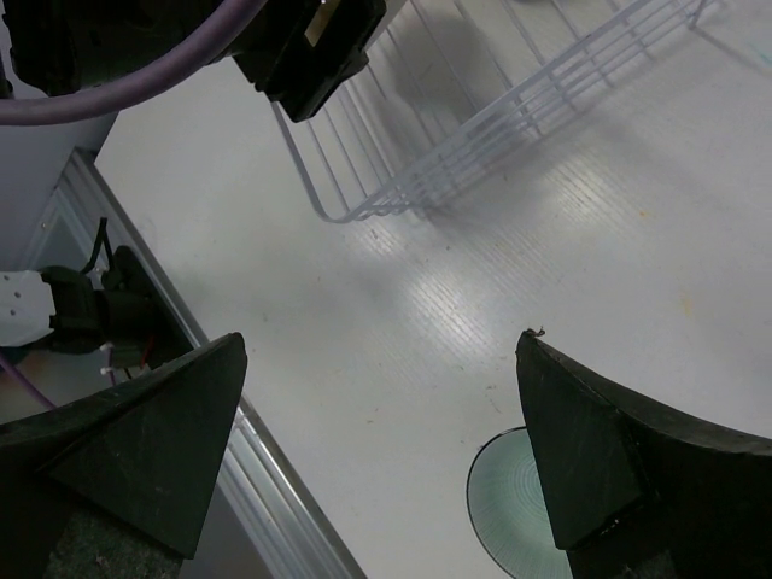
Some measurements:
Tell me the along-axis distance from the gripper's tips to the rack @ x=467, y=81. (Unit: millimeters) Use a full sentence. The forward distance from the fingertips along the tool axis to the rack @ x=467, y=81 is 314 mm.
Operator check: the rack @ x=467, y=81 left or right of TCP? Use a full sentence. Horizontally, the rack @ x=467, y=81 is offset from the gripper to the right.
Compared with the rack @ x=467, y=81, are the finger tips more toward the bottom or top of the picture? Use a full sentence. The finger tips are nearer the bottom of the picture than the rack @ x=467, y=81.
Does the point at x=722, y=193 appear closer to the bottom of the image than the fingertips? No.
